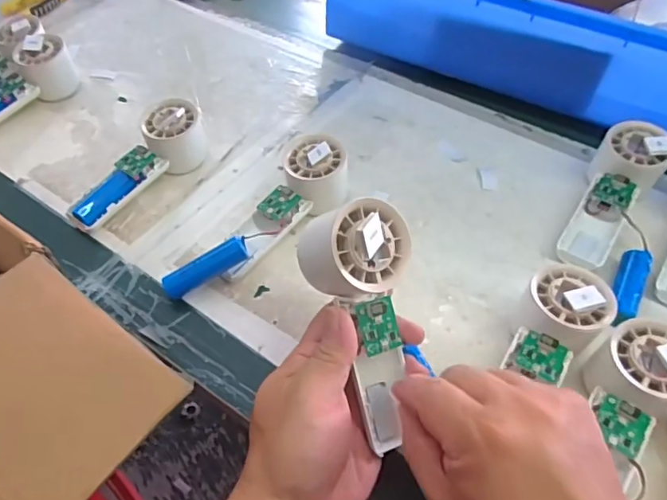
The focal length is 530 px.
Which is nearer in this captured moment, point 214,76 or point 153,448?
point 214,76

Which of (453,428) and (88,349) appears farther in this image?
(88,349)

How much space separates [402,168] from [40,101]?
41.3 centimetres

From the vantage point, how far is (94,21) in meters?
0.709

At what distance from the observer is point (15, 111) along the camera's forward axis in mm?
546

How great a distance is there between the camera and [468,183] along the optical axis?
541mm

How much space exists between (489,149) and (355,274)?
32.3cm

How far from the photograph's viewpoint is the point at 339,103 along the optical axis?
610mm

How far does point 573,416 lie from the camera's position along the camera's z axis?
0.906ft

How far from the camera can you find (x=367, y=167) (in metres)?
0.547

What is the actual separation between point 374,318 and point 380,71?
41.8cm

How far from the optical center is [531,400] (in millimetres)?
267

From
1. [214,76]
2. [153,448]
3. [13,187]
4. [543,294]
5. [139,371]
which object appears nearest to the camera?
[139,371]

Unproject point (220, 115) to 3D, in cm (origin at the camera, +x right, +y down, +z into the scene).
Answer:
(-12.7, -14.9, 58.2)

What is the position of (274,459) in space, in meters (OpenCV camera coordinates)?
(-0.034, 0.118, 0.292)

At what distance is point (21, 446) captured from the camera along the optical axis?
0.283 meters

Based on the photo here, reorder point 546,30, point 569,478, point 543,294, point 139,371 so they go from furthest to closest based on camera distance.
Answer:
point 546,30
point 543,294
point 139,371
point 569,478

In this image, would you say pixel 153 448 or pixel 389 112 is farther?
pixel 153 448

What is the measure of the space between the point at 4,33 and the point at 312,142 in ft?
1.311

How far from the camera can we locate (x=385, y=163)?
0.554 meters

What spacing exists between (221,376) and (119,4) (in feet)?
2.009

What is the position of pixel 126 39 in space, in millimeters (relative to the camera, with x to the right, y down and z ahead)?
(-275, -279, 680)

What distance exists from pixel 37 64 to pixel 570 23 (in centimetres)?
55.1
